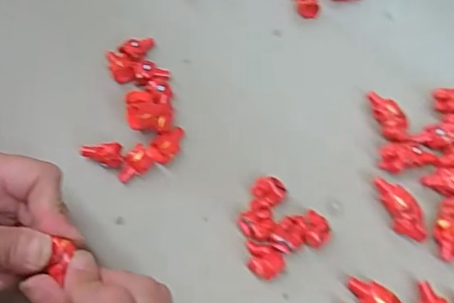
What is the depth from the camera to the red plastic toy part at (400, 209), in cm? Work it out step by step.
Opposite edges: (375, 179), (423, 240)
Real span across the view ≈ 4.8 cm
Span in the image = √((423 − 375)² + (240 − 179)²) = 78 px
Focal length ≈ 510 px
Depth = focal length × real span / span in the image = 510 × 4.8 / 78 = 31.4 cm
